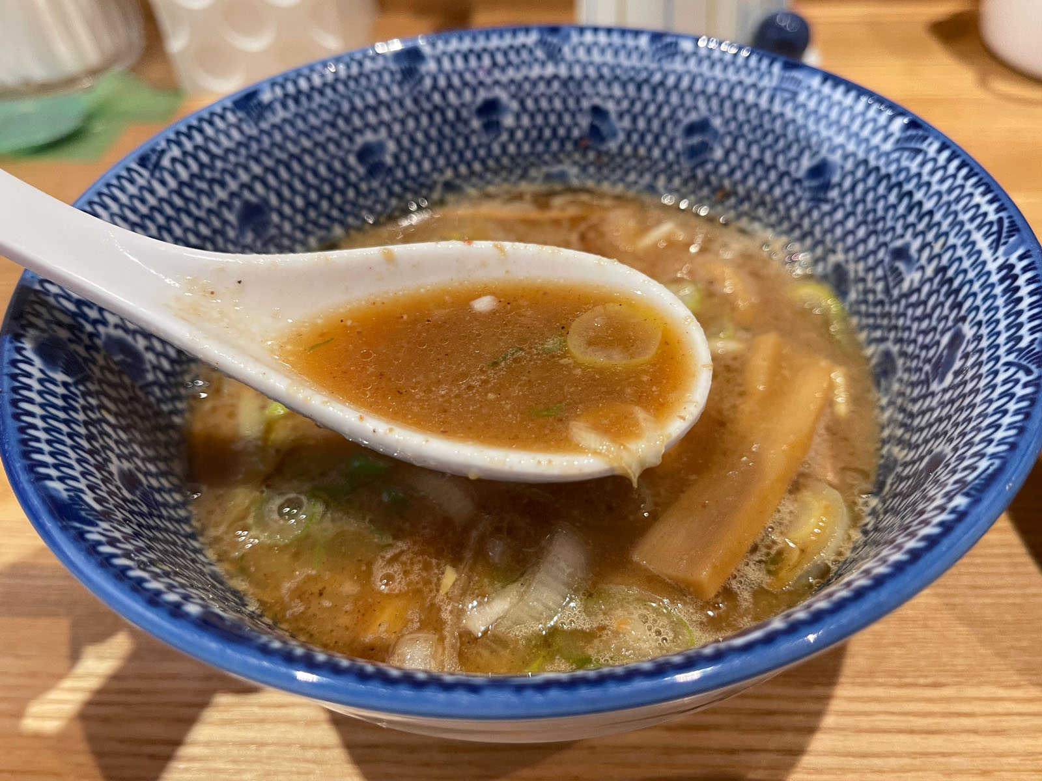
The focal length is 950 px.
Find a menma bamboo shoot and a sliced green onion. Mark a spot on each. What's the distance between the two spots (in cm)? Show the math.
Menma bamboo shoot: at (743, 470), depth ≈ 16.7 cm
Sliced green onion: at (613, 336), depth ≈ 16.8 cm
Gap across the image ≈ 3.3 cm
Depth gap = 16.8 − 16.7 = 0.1 cm
Distance = √(gap across the image² + depth gap²) = √(3.3² + 0.1²) = 3.3 cm
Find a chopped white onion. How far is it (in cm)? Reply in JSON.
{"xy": [549, 584], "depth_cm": 15.6}
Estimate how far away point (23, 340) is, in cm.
14.3
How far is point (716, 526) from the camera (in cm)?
15.8
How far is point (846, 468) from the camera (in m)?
0.170
